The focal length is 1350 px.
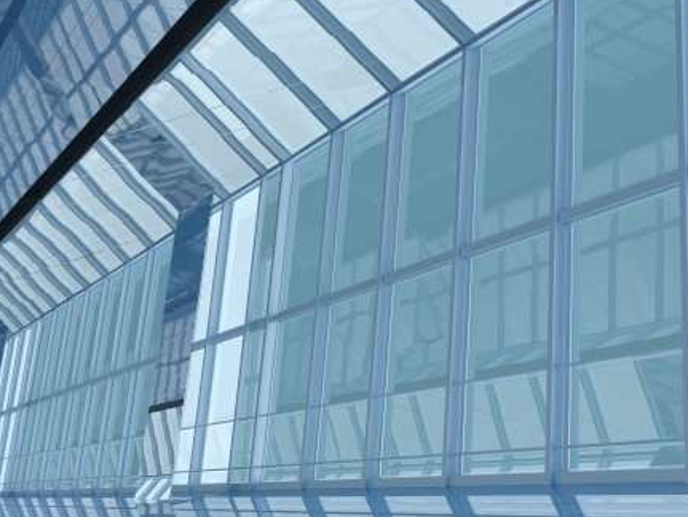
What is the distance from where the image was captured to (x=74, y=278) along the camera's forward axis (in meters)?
28.8

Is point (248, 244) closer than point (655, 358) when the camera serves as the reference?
Yes

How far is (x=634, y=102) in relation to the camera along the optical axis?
43688mm

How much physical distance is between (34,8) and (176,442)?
11906 millimetres

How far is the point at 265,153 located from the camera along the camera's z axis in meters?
18.8

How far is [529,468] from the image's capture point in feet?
124

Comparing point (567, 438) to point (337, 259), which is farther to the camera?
point (337, 259)

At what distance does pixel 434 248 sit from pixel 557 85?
25.9 meters

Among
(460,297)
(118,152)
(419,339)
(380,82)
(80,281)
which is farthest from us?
(419,339)

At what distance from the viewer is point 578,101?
4289 centimetres

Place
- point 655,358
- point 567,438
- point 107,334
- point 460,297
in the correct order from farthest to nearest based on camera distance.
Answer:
point 107,334 → point 655,358 → point 460,297 → point 567,438

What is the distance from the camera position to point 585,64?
143ft

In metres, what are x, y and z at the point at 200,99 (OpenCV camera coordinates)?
(-1.32, -1.45, 12.54)

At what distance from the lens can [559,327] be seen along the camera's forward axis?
1290cm

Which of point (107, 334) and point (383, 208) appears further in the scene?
point (107, 334)

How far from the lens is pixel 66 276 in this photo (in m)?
27.7

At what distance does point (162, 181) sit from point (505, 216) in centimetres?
2349

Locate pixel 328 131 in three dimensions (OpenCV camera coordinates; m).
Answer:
(-0.21, -1.73, 18.84)

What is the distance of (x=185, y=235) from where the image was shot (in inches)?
863

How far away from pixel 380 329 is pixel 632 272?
25.9 metres

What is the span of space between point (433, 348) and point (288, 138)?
814 inches

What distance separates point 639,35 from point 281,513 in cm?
3353

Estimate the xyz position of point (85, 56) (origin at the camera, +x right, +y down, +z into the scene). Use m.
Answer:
(-1.94, -1.49, 10.06)
